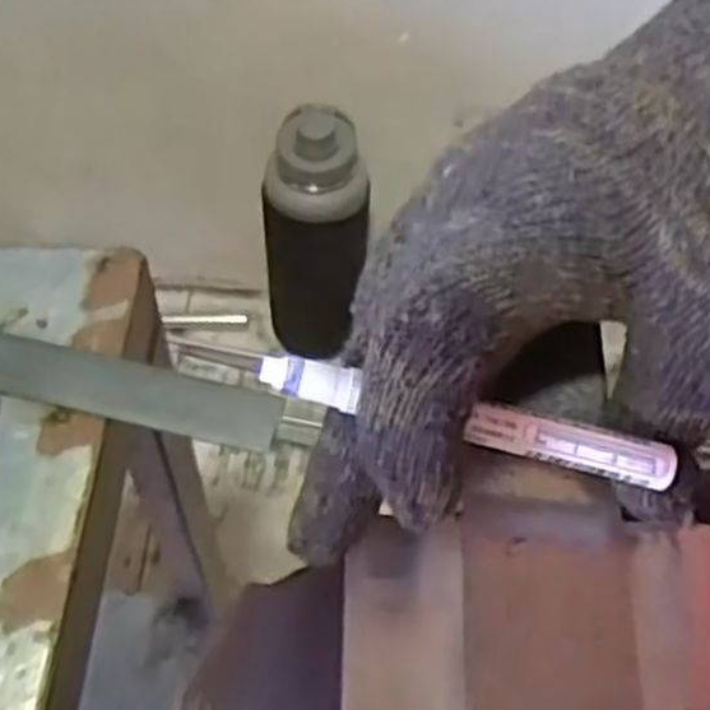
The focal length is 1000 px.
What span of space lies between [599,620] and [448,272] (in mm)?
102

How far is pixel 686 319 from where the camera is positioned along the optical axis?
0.243 m

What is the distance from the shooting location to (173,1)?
31.18 inches

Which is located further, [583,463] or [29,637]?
[29,637]

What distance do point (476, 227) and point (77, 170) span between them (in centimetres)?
79.7

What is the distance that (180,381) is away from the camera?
1.244ft

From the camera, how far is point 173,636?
740 mm

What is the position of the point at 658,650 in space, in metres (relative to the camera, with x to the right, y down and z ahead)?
(0.077, 0.075, 0.256)

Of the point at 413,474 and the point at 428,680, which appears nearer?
the point at 413,474

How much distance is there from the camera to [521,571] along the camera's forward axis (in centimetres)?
26.2

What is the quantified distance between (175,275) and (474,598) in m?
0.866

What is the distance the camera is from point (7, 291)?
1.341ft

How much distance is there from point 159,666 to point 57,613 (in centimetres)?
41.8

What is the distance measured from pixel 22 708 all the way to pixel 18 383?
0.389 ft

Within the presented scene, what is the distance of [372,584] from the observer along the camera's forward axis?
26.0 centimetres

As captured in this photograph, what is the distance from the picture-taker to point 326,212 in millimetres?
863

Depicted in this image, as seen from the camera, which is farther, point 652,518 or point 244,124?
point 244,124

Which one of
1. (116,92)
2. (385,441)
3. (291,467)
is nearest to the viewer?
(385,441)

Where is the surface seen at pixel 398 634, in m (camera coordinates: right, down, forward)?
(0.011, 0.070, 0.255)

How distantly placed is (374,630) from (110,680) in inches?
20.13

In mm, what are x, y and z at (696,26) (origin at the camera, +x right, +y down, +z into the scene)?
(88, -84, 253)

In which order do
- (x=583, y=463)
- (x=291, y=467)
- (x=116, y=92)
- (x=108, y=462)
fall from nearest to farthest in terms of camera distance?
1. (x=583, y=463)
2. (x=108, y=462)
3. (x=116, y=92)
4. (x=291, y=467)

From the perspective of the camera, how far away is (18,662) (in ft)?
1.077
